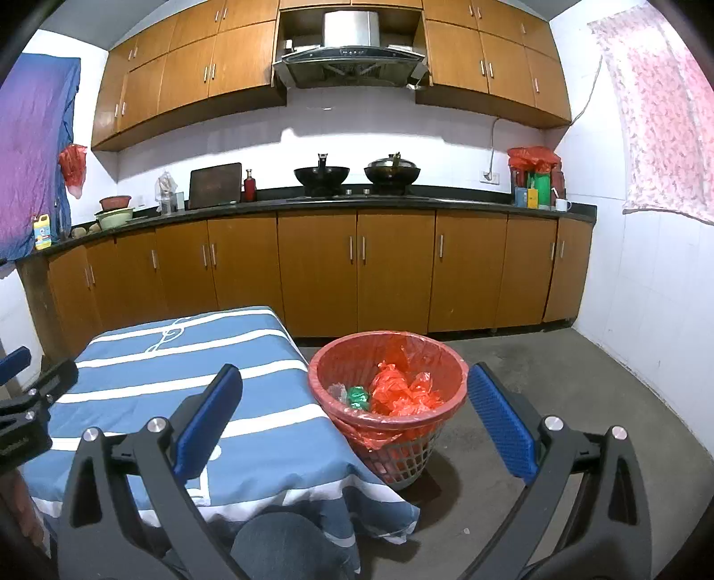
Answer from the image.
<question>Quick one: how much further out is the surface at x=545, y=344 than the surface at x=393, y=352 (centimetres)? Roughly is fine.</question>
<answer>74</answer>
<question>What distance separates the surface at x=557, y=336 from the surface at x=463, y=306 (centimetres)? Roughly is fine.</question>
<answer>74</answer>
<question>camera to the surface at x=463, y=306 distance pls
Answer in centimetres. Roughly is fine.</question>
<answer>138</answer>
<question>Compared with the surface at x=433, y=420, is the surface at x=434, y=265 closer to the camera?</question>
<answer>no</answer>
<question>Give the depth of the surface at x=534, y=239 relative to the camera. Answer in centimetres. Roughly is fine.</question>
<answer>125</answer>
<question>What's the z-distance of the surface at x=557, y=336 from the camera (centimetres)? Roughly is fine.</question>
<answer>138</answer>
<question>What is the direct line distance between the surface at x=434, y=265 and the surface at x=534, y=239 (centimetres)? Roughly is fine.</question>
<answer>62</answer>
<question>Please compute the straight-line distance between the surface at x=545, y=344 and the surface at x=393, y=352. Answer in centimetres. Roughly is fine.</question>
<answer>129</answer>
